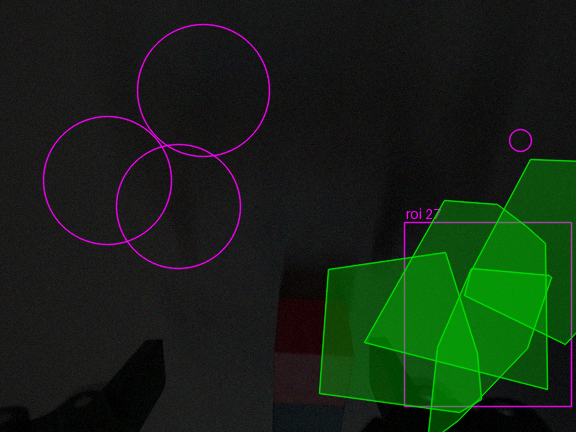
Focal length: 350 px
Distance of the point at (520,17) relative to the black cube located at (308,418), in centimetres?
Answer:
Around 18.6 centimeters
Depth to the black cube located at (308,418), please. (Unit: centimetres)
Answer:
Around 16.9 centimeters
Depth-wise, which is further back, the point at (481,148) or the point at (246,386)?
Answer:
The point at (246,386)
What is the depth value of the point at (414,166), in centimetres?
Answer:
Around 14.3 centimeters
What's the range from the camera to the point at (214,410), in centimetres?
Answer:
Around 23.3 centimeters
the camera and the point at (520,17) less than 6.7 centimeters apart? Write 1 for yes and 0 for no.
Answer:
0
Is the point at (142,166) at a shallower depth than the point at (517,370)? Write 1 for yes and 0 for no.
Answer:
1
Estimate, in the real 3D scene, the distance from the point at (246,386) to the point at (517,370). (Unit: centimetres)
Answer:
Around 15.9 centimeters
